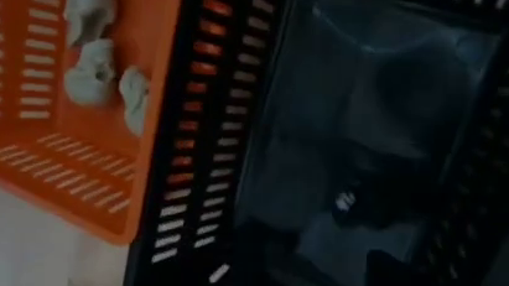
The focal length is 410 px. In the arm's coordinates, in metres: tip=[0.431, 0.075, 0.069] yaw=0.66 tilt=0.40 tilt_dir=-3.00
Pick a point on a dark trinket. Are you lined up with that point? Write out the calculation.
Dark trinket: at (353, 192)
Spot straight below the gripper: (356, 219)
Gap right in the picture ≈ -0.001 m
Gap up in the picture ≈ 0.011 m
Picture right, in the arm's axes = (cos(yaw), sin(yaw)) = (cos(0.66), sin(0.66)) = (0.790, 0.613)
Picture up, in the arm's axes = (-sin(yaw), cos(yaw)) = (-0.613, 0.790)
Move = gap right × picture right + gap up × picture up = -0.001 × (0.790, 0.613) + 0.011 × (-0.613, 0.790) = (-0.008, 0.008) m
Target = tip + move = (0.431, 0.075) + (-0.008, 0.008) = (0.423, 0.083) m
Length of the move = √((-0.008)² + 0.008²) = 0.011 m
Lined up (within 0.02 m)? 0.011 < 0.02, so yes
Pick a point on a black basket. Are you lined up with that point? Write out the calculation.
Black basket: at (373, 149)
Spot straight below the gripper: (356, 219)
Gap right in the picture ≈ 0.005 m
Gap up in the picture ≈ 0.030 m
Picture right, in the arm's axes = (cos(yaw), sin(yaw)) = (cos(0.66), sin(0.66)) = (0.790, 0.613)
Picture up, in the arm's axes = (-sin(yaw), cos(yaw)) = (-0.613, 0.790)
Move = gap right × picture right + gap up × picture up = 0.005 × (0.790, 0.613) + 0.030 × (-0.613, 0.790) = (-0.014, 0.027) m
Target = tip + move = (0.431, 0.075) + (-0.014, 0.027) = (0.417, 0.102) m
Length of the move = √((-0.014)² + 0.027²) = 0.030 m
Lined up (within 0.02 m)? 0.030 ≥ 0.02, so no
